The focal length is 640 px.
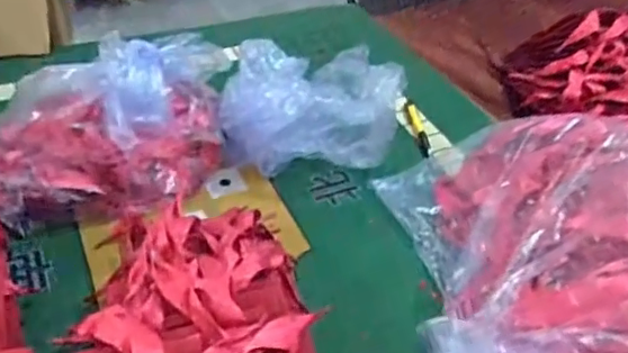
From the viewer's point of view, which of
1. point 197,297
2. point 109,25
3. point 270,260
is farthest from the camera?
point 109,25

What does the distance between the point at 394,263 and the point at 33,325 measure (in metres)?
0.341

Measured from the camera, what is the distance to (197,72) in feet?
2.433

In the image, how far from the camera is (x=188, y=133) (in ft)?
2.242

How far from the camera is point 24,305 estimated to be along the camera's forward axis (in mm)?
576

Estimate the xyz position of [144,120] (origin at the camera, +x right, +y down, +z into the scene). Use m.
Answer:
(-0.171, -0.056, 0.648)

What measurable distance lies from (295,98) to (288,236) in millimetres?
149

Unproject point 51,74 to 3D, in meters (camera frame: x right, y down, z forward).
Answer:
(-0.253, -0.098, 0.618)

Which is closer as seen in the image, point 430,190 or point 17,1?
point 430,190

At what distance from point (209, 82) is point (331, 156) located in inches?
7.63

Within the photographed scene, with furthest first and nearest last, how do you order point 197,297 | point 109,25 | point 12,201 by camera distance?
point 109,25 → point 12,201 → point 197,297

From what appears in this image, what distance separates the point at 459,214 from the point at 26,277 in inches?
16.84

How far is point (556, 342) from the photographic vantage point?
1.552 feet

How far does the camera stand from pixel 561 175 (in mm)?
587

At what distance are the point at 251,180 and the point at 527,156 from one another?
1.004ft

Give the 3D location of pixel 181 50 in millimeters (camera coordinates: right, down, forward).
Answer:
(-152, -146, 740)

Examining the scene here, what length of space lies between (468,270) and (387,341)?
0.098 m

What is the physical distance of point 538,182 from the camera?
0.604 m

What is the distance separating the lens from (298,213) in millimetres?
708

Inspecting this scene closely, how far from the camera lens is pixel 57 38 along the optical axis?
0.994 meters

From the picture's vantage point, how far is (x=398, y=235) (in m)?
0.677

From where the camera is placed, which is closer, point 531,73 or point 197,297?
point 197,297

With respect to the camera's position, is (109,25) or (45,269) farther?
(109,25)
